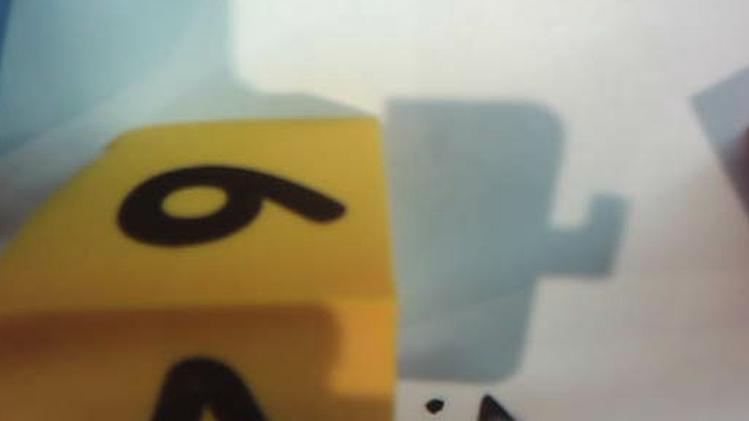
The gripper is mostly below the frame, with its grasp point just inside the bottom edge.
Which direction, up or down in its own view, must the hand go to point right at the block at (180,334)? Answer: up
